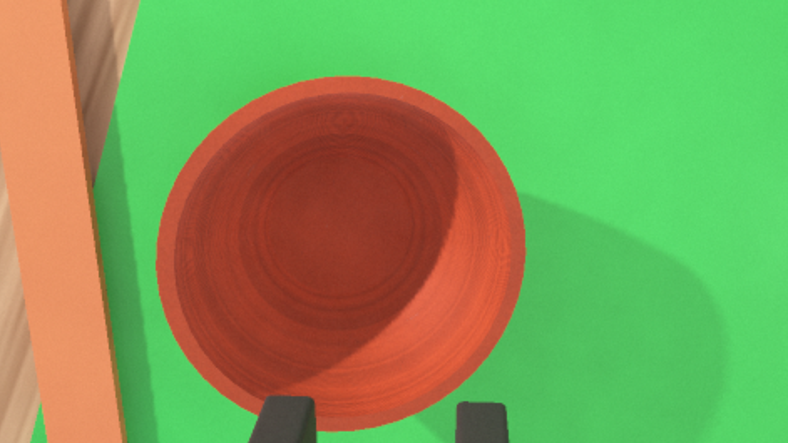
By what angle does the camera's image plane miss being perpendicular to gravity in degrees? 15 deg.
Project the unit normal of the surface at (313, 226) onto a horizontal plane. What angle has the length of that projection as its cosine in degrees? 90 deg.
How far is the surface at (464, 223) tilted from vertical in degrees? 29 deg.
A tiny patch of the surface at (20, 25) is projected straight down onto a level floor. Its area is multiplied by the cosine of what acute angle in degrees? 0 deg.
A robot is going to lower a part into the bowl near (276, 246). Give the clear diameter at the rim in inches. 3 in.
